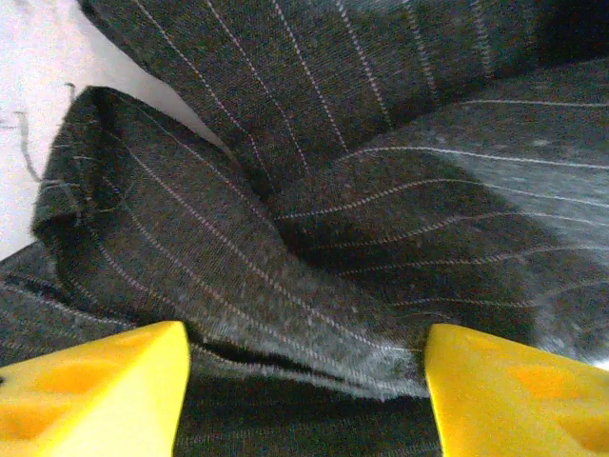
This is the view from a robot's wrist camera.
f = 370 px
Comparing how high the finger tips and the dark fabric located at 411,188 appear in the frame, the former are lower.
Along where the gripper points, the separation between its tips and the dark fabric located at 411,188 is 0.02 m.
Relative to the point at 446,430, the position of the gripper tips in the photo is higher.
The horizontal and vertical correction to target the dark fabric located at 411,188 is 0.03 m to the right and 0.04 m up.
